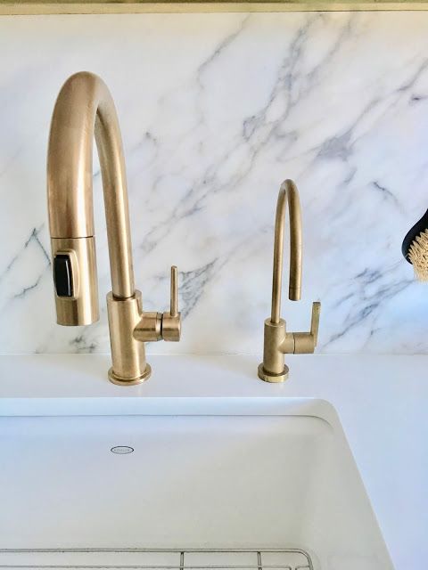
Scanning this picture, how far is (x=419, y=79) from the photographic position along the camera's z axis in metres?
0.58

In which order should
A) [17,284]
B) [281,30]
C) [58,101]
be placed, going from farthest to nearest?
[17,284]
[281,30]
[58,101]

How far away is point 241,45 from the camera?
568 mm

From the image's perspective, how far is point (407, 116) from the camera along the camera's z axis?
59 cm

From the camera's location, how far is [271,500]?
62 centimetres

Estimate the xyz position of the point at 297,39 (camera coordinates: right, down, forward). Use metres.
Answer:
(0.10, -0.29, 0.57)

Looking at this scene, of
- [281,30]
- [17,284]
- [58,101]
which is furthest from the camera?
[17,284]

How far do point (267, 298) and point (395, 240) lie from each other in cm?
19

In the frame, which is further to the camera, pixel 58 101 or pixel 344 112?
pixel 344 112

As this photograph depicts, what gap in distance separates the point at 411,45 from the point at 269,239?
28 centimetres

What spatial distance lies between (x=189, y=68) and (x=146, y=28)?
0.06 meters

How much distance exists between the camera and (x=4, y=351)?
2.31ft

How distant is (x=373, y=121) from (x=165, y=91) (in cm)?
26

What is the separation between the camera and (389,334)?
0.70m

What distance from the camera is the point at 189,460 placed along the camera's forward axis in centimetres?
62

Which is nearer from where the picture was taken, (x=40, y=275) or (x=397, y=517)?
(x=397, y=517)

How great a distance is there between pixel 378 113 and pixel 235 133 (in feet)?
0.57

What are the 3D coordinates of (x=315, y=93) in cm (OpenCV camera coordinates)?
(12, -23, 59)

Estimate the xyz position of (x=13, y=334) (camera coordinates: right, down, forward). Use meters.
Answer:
(-0.29, 0.07, 0.69)

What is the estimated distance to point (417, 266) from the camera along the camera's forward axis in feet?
1.79

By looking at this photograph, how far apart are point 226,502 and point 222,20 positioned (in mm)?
591

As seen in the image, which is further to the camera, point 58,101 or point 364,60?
point 364,60

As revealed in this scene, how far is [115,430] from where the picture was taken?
61cm
